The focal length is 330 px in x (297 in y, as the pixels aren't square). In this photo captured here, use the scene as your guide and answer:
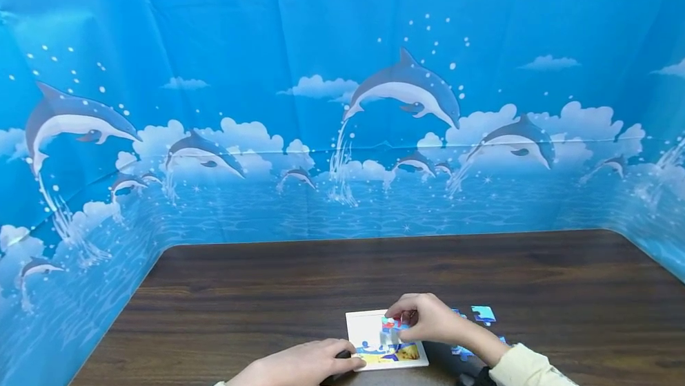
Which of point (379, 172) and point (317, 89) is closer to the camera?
point (317, 89)

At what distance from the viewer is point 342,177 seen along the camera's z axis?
656 mm

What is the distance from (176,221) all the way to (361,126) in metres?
0.482

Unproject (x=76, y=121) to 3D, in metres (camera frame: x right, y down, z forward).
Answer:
(-0.434, -0.130, 0.507)

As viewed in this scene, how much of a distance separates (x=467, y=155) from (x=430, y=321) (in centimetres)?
34.6

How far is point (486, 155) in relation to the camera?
62.8cm

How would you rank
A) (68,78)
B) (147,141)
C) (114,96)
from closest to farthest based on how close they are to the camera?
1. (68,78)
2. (114,96)
3. (147,141)

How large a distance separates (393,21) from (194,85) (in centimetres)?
34.2

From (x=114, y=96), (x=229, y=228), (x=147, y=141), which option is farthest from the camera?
(x=229, y=228)

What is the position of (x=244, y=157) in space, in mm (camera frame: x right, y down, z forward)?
(-192, -78, 630)

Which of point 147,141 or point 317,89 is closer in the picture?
point 317,89

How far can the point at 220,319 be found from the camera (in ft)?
1.818

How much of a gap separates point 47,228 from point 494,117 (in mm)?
740

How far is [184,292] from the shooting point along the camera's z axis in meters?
0.618

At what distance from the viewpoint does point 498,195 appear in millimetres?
684

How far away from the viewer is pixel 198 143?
2.010 feet

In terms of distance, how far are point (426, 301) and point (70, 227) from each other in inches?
22.46

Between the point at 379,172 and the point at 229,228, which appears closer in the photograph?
the point at 379,172

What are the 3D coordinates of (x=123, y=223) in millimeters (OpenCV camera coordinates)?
(-429, 66, 606)

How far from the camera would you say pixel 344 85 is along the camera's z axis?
21.96 inches

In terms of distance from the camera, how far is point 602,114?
0.583 m

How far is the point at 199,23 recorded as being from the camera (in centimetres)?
50.4

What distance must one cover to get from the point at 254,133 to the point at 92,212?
0.325 meters
